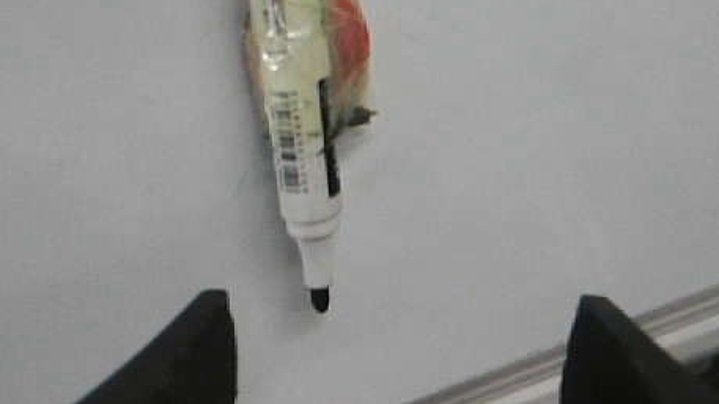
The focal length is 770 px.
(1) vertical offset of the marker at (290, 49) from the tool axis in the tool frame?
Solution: Up by 2.5 centimeters.
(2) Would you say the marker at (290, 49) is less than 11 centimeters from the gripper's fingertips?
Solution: Yep.
